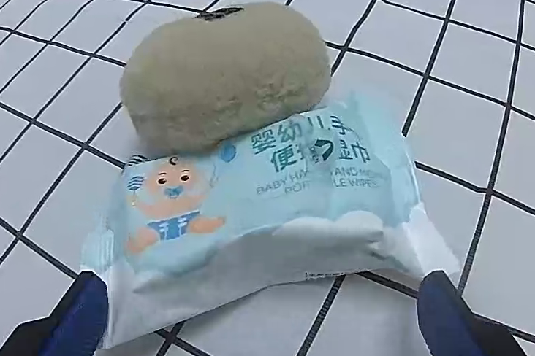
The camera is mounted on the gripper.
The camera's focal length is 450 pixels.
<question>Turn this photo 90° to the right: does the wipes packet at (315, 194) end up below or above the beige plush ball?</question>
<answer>below</answer>
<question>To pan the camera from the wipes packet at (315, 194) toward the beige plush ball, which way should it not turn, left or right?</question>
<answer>right</answer>
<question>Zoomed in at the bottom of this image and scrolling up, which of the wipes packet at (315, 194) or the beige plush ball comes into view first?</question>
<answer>the wipes packet</answer>
